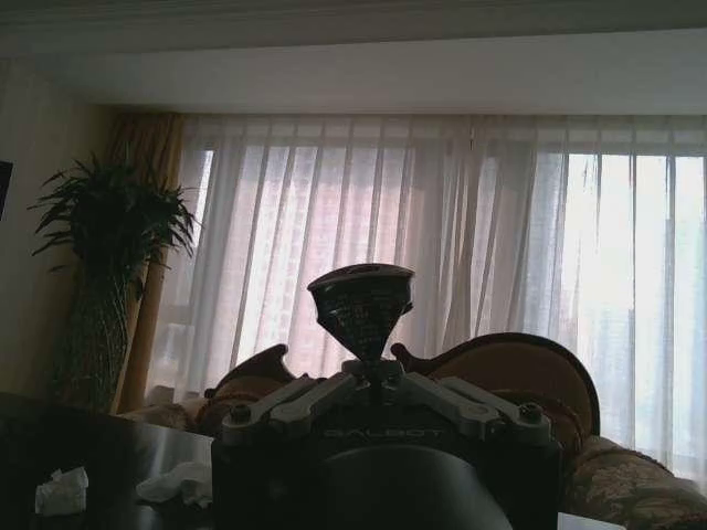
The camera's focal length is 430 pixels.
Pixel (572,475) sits 134 centimeters from the camera.
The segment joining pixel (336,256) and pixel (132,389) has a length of 156 centimeters.
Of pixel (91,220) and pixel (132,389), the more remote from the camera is pixel (132,389).
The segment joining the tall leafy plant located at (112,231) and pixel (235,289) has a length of 87 centimeters.
